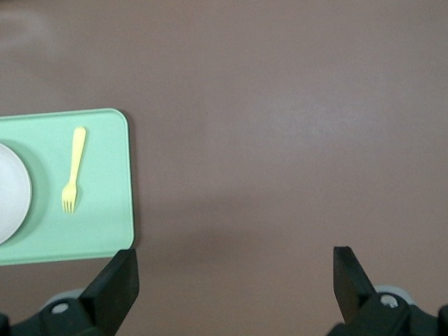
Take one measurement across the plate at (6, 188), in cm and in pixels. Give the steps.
Physical size ≈ 16.8 cm
Edges: (6, 146), (6, 240)
Size in the image = 240 - 146 = 94 px
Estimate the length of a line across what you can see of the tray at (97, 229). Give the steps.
Physical size ≈ 26.7 cm
Edges: (47, 114), (59, 260)
Size in the image = √((59 - 47)² + (260 - 114)²) = 146 px
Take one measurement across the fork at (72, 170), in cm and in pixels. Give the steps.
Physical size ≈ 15.7 cm
Edges: (66, 212), (79, 127)
Size in the image = √((79 - 66)² + (212 - 127)²) = 86 px
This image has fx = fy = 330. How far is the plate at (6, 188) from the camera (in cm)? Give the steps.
Distance from the camera = focal length × physical size / size in the image = 330 × 16.8 / 94 = 59.0 cm
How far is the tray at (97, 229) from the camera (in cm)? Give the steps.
Distance from the camera = focal length × physical size / size in the image = 330 × 26.7 / 146 = 60.3 cm
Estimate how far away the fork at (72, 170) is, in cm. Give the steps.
Distance from the camera = focal length × physical size / size in the image = 330 × 15.7 / 86 = 60.2 cm
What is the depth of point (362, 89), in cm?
61.5
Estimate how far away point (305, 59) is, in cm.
61.9
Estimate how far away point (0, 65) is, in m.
0.623
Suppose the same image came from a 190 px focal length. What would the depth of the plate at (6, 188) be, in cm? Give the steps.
Distance from the camera = focal length × physical size / size in the image = 190 × 16.8 / 94 = 34.0 cm
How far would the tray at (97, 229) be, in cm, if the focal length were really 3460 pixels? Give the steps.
Distance from the camera = focal length × physical size / size in the image = 3460 × 26.7 / 146 = 632.8 cm
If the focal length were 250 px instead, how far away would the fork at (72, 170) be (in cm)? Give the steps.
Distance from the camera = focal length × physical size / size in the image = 250 × 15.7 / 86 = 45.6 cm
